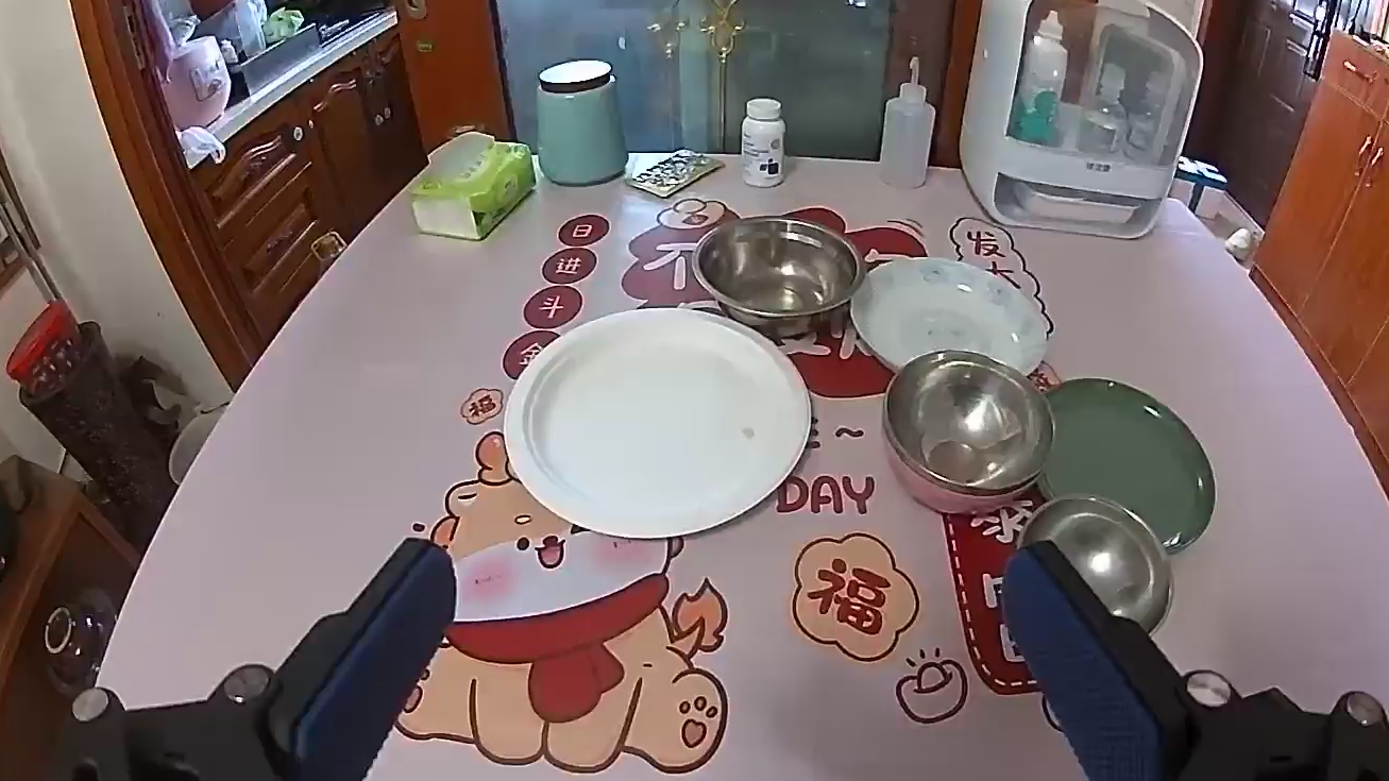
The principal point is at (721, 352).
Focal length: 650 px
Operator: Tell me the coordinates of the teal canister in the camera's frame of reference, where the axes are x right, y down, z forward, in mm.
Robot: (-168, -288, 732)
